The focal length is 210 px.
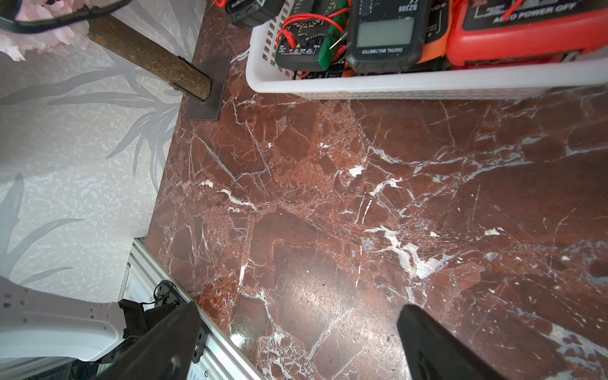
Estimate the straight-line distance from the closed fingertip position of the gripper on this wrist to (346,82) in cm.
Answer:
19.6

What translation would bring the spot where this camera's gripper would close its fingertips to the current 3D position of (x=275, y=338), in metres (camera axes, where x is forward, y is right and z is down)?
(0.247, -0.034, 0.170)

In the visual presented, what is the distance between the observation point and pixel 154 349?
6.7 cm

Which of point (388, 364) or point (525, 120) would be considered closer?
point (525, 120)

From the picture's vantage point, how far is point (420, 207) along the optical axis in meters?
0.26

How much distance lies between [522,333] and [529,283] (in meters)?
0.04

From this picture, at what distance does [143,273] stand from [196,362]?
300mm

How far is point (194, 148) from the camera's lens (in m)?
0.54

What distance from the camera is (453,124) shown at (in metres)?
0.25

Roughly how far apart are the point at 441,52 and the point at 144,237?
2.656 ft

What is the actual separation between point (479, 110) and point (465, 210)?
105 mm

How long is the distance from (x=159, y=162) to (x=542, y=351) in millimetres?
824

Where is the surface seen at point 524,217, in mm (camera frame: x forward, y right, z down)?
(207, 222, 24)

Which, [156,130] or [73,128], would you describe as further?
[156,130]

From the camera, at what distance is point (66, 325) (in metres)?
0.28

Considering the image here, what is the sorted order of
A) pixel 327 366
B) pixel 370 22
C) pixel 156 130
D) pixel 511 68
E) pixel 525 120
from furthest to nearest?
pixel 156 130
pixel 327 366
pixel 525 120
pixel 370 22
pixel 511 68

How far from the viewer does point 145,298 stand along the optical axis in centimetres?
57.5

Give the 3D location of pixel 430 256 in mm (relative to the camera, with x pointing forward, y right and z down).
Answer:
(244, 154, 70)

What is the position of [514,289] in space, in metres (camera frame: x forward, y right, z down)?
(0.205, 0.210, 0.088)

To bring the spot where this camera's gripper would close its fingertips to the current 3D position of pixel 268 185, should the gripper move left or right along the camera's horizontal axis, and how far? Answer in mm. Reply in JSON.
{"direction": "left", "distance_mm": 52}

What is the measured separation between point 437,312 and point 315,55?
307 mm

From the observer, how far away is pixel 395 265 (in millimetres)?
262

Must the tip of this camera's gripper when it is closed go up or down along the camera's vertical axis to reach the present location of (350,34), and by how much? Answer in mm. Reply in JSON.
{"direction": "up", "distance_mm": 185}

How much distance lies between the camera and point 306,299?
322 millimetres

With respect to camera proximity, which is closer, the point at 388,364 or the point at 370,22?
the point at 370,22

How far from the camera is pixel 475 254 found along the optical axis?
22.4 cm

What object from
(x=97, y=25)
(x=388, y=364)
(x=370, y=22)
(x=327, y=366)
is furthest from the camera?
(x=97, y=25)
